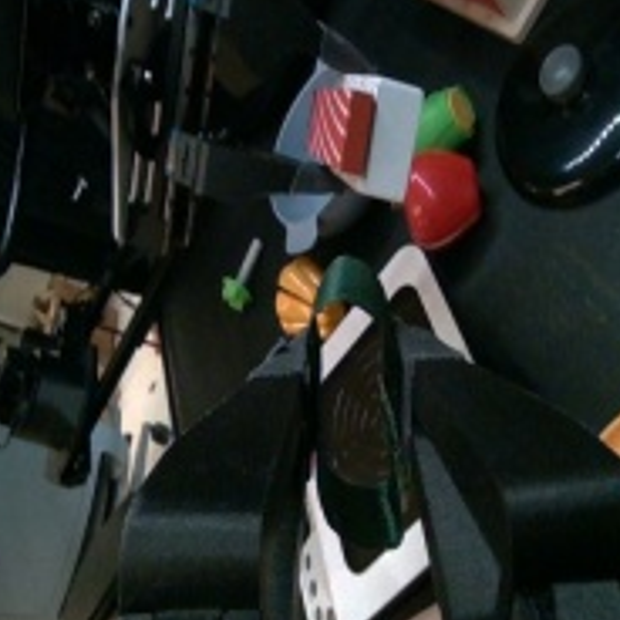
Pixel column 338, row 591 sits 36.1cm from the camera.
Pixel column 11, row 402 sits 81.0cm from the camera.
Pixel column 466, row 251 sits 38.1cm from the camera.
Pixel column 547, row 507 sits 7.2cm from the camera.
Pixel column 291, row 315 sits 45.8cm from the camera.
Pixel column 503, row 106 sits 37.6cm from the camera.
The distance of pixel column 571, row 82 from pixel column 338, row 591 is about 28.9cm.
